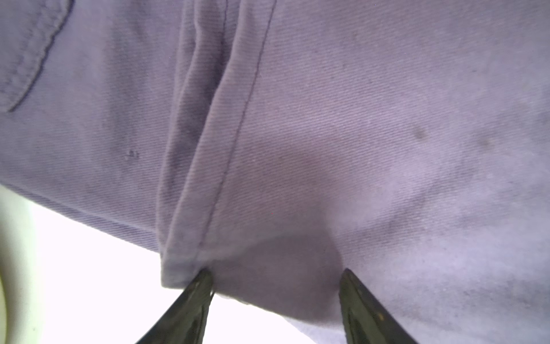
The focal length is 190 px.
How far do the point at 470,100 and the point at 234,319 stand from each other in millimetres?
164

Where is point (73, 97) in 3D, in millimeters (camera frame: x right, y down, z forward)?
(-94, -31, 90)

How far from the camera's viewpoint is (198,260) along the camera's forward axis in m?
0.093

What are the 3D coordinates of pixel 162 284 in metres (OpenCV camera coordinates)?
(-0.055, 0.053, 0.094)

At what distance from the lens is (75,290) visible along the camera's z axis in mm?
124

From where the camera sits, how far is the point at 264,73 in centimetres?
8.5

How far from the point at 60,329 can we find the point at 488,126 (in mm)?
264

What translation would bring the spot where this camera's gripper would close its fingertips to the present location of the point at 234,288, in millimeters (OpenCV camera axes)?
(-20, 7, 3)

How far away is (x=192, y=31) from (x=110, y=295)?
154 mm

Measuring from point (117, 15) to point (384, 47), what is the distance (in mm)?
115

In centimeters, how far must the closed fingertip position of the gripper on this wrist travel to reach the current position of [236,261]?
2.0

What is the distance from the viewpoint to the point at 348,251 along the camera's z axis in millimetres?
95

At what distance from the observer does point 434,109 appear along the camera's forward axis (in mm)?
84

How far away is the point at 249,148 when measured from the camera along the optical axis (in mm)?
88

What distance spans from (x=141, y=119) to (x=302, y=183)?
0.265ft

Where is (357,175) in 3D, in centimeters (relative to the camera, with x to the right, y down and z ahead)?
(3.8, 0.3, 8.8)

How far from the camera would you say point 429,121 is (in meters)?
0.084

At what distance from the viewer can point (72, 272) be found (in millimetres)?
123

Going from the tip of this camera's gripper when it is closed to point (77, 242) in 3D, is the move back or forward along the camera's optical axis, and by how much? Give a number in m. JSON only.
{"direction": "forward", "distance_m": 0.026}

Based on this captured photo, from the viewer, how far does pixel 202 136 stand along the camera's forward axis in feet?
0.285

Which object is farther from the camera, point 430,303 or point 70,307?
point 70,307

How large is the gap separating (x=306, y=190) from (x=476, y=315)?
3.96 inches

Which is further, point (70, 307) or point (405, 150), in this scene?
point (70, 307)

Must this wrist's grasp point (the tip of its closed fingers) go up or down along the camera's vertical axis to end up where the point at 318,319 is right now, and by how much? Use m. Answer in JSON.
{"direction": "down", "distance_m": 0.023}
